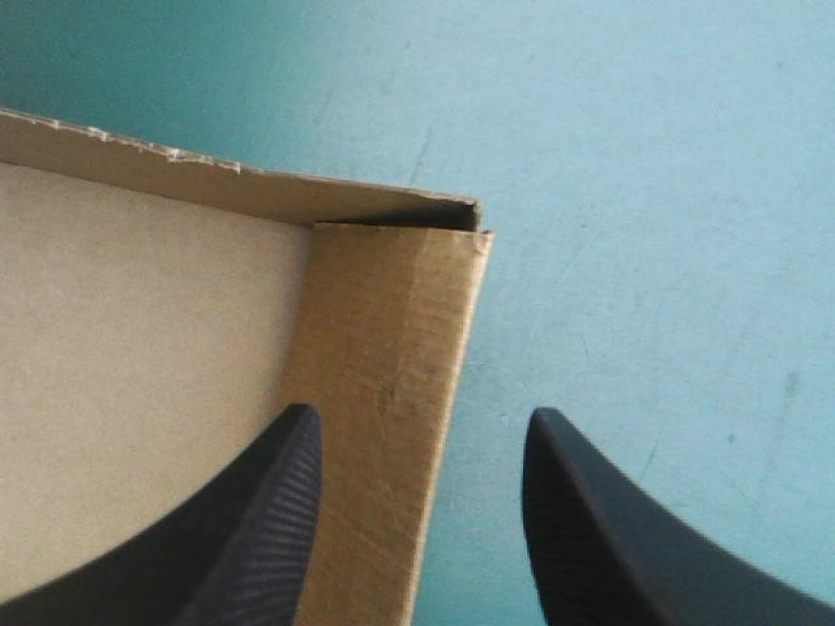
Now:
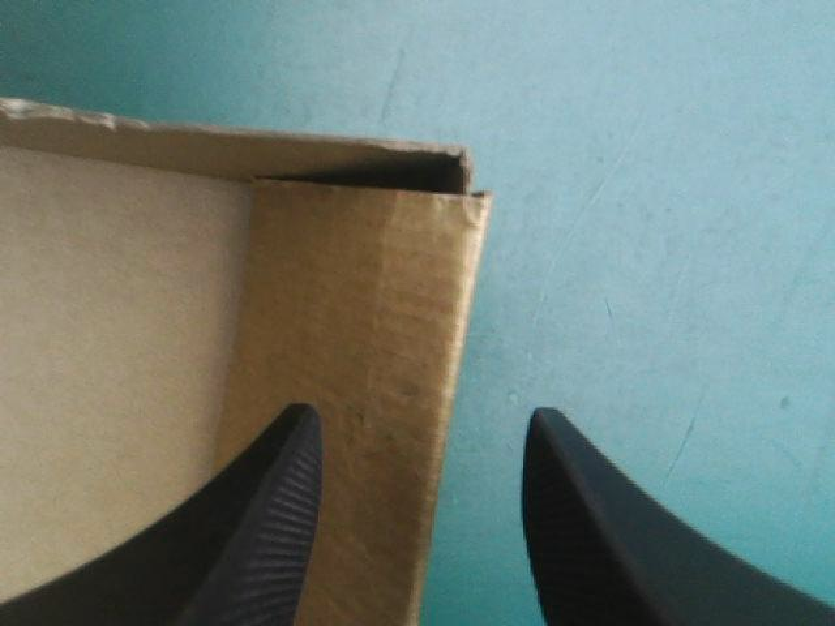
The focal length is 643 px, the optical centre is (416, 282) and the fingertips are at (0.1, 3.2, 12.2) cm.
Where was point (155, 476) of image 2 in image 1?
[206, 466]
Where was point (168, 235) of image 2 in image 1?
[236, 265]
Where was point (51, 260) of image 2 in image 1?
[141, 280]
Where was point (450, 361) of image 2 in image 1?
[459, 348]
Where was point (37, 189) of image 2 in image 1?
[136, 223]
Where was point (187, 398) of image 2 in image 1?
[238, 401]
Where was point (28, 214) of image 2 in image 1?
[126, 242]
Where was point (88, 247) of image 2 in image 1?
[171, 271]
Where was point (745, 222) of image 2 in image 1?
[700, 283]
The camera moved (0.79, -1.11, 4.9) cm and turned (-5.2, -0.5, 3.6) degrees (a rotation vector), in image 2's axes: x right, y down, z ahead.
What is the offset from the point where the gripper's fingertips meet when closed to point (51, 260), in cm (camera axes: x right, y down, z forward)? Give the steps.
Match in image 1: (141, 280)
Lens distortion: small
With the camera's turn undone = (141, 280) rotated by (5.2, 0.5, -3.6) degrees = (145, 239)
Disparity in x = 145 − 51 = 94 px
Pixels from centre = 145 − 416 = -271 px
Depth = (focal length × move right − pixels from centre × move ahead) / disparity = (643 × 0.79 − (-271) × 4.9) / 94 = (507.97 − (-1327.9)) / 94 = 1835.87 / 94 = 19.5 cm
Right of the camera = (x − centre x) × depth / focal length = (51 − 416) × 19.5 / 643 = -11.1 cm
Down from the camera = (y − centre y) × depth / focal length = (260 − 282) × 19.5 / 643 = -0.7 cm
From the fingertips = (right, down, depth) − fingertips = (-11.1, -0.7, 19.5) − (0.1, 3.2, 12.2) = (-11.2, -3.9, 7.3) cm
If I closed now, would that point be between the fingertips? no
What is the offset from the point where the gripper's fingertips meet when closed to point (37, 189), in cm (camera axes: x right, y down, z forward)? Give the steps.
Match in image 1: (136, 223)
Lens distortion: small
With the camera's turn undone = (136, 223) rotated by (5.2, 0.5, -3.6) degrees = (135, 182)
Disparity in x = 135 − 37 = 98 px
Pixels from centre = 135 − 416 = -281 px
Depth = (focal length × move right − pixels from centre × move ahead) / disparity = (643 × 0.79 − (-281) × 4.9) / 98 = (507.97 − (-1376.9)) / 98 = 1884.87 / 98 = 19.2 cm
Right of the camera ≈ -11.1 cm
Down from the camera ≈ -2.8 cm
From the fingertips = (right, down, depth) − fingertips = (-11.1, -2.8, 19.2) − (0.1, 3.2, 12.2) = (-11.2, -6.0, 7.0) cm
If I closed now, would that point be between the fingertips? no
